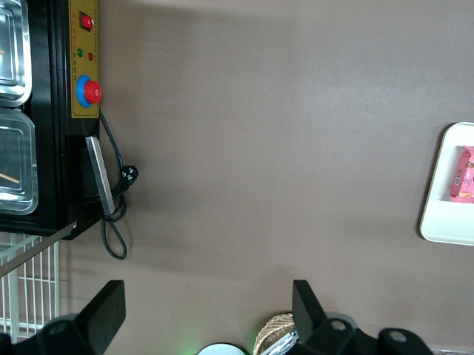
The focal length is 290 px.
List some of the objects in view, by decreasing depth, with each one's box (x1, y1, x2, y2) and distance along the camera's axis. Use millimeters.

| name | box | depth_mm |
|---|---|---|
| white wire basket | [0, 232, 59, 343] | 703 |
| wicker basket | [253, 314, 295, 355] | 652 |
| white tray | [420, 123, 474, 246] | 614 |
| clear plastic container | [0, 108, 38, 215] | 488 |

